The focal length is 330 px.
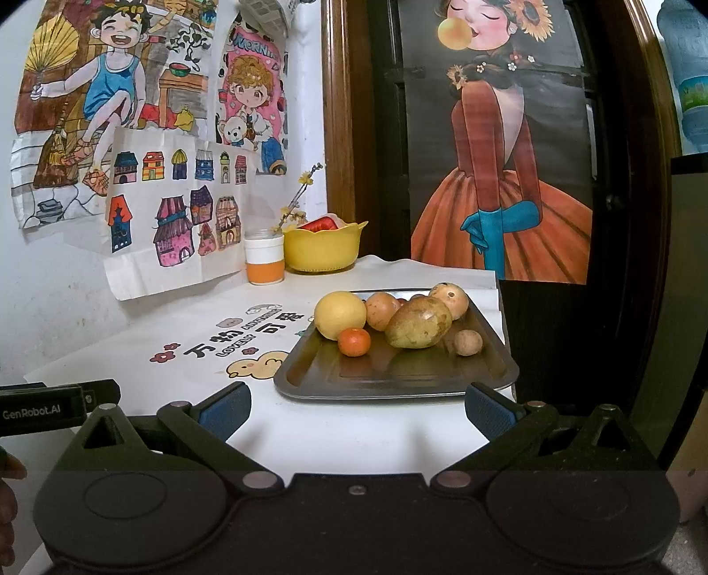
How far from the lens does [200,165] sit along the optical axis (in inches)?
19.58

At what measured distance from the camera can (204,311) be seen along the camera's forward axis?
49.0 cm

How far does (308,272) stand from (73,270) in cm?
50.1

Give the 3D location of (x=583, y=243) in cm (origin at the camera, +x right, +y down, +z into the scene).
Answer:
(70.9, -19.4, 85.1)

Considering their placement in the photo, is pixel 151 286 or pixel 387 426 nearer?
pixel 387 426

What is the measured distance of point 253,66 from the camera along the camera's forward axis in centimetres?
57.3

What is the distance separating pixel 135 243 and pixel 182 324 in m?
0.14

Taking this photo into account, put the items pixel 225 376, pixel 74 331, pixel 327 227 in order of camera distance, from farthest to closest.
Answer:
pixel 327 227, pixel 74 331, pixel 225 376

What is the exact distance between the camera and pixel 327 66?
72.1cm

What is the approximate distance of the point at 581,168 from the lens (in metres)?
0.78

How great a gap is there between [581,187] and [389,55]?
0.74 m

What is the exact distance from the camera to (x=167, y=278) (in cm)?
46.5

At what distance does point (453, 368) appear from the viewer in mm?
291

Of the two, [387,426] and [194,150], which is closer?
[387,426]

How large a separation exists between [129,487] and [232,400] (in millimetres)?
68

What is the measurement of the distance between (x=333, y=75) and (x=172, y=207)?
1.894 ft

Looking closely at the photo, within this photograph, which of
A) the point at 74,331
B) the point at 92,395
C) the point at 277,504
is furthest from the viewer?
the point at 74,331

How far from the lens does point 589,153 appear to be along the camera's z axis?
75.8 cm

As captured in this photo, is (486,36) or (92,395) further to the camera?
(486,36)

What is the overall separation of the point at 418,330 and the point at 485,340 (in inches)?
2.79

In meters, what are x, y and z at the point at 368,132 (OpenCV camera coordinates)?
(0.033, -0.506, 0.875)

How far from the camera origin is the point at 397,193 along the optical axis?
99.1 cm

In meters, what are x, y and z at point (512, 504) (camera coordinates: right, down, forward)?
(0.027, 0.034, 0.045)
